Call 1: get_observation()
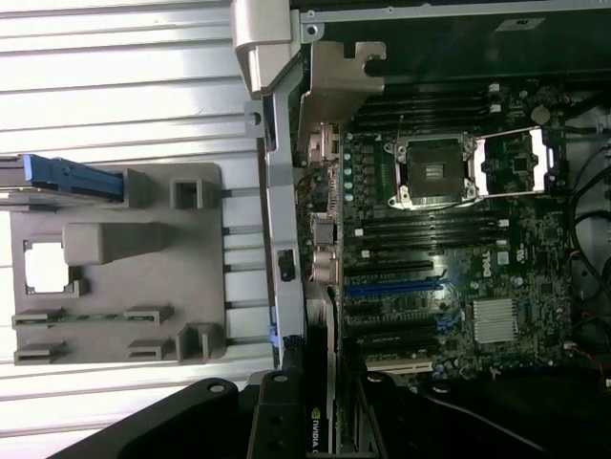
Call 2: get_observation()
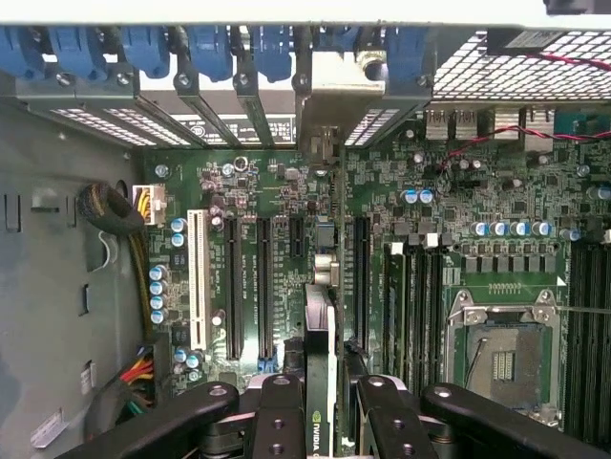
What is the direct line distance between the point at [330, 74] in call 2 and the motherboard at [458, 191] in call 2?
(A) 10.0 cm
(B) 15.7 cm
B
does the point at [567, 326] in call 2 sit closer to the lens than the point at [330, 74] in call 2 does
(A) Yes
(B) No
B
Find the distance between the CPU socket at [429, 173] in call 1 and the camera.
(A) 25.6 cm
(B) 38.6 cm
B
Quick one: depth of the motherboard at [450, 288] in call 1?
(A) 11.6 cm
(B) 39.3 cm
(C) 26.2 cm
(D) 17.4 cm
B
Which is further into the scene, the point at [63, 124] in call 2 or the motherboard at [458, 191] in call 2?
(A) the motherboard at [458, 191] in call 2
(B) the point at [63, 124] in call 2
A
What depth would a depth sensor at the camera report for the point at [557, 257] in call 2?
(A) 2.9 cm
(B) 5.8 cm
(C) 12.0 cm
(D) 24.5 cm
D
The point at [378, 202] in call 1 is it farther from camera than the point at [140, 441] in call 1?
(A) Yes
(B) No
A
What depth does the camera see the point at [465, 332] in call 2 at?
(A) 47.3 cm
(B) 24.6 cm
B
